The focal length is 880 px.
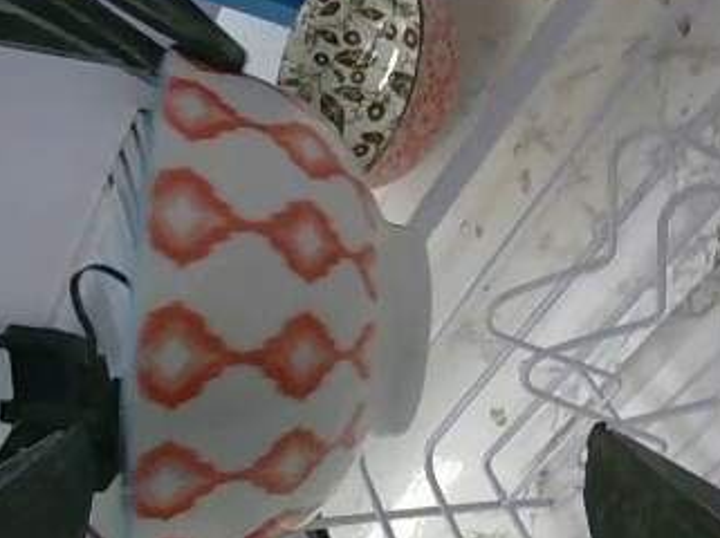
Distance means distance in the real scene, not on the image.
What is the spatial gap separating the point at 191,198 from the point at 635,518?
0.284ft

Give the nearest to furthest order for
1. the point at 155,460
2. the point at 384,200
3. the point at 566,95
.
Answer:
1. the point at 155,460
2. the point at 566,95
3. the point at 384,200

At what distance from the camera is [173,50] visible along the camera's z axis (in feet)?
0.571

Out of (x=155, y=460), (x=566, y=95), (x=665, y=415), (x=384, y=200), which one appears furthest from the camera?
(x=384, y=200)

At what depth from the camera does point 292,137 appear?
16.7 centimetres

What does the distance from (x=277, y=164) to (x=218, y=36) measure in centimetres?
3.5

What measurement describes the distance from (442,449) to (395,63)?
19.7 cm

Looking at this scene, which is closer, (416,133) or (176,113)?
(176,113)

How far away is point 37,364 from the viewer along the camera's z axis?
50.1 centimetres

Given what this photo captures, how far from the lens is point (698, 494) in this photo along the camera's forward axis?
0.110 metres

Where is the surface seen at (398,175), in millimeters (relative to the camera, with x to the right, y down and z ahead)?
(18, -43, 416)

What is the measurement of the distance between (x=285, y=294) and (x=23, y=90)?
2.133 feet

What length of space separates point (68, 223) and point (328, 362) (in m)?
0.735

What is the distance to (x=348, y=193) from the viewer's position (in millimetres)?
171

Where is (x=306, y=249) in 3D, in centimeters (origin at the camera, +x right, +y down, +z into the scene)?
(-1.0, -0.3, 15.8)

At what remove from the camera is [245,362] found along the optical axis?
149 mm

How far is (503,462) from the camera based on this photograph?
37.7 centimetres

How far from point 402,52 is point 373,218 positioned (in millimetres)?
296

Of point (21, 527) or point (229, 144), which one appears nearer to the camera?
point (21, 527)

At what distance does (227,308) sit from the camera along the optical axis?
0.485 ft

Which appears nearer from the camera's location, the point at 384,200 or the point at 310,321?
the point at 310,321

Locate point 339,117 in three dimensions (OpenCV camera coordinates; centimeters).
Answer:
(-1.1, -7.9, 47.0)

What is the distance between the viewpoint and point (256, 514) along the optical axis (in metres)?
0.163
